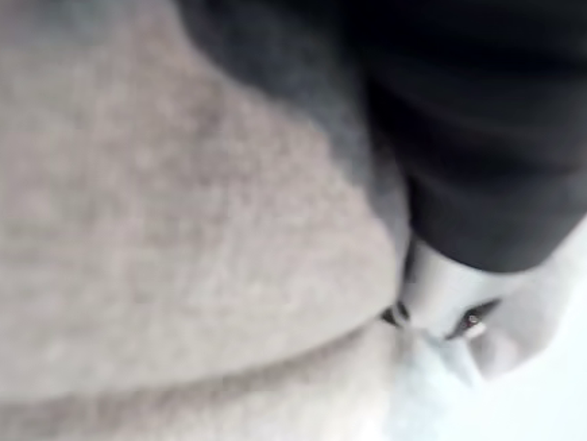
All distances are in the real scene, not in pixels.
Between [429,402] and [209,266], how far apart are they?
0.228 feet

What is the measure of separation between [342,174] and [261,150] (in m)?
0.01

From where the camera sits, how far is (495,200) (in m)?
0.06

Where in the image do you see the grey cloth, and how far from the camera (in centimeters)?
[81, 279], 4.8 centimeters

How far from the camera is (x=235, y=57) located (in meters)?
0.06

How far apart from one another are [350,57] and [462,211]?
0.03 meters

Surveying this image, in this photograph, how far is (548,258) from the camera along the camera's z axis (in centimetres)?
7.1

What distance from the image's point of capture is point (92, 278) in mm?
48

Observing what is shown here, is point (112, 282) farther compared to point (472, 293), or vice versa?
point (472, 293)

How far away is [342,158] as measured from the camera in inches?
2.36

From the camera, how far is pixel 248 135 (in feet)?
0.18

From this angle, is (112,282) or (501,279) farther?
(501,279)

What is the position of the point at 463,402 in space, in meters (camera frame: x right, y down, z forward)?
(0.043, 0.046, 0.103)

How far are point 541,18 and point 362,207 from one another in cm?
3.3

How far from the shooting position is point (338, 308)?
6.5cm

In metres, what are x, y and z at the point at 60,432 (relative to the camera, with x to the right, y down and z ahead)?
(-0.027, 0.025, 0.050)

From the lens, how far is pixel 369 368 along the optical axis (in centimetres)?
8.0
